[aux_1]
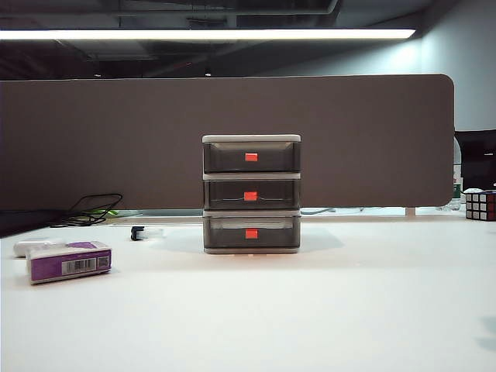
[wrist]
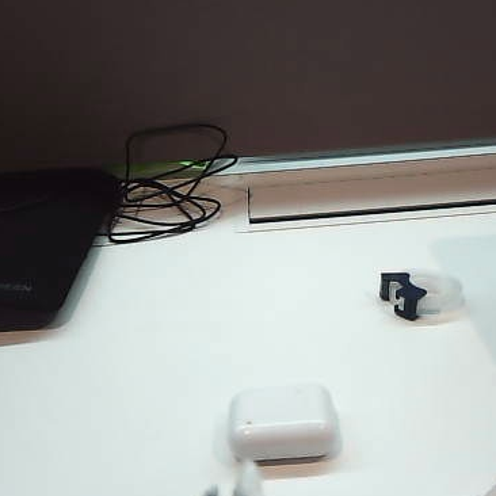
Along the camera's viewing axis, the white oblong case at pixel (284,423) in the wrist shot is 12 in out.
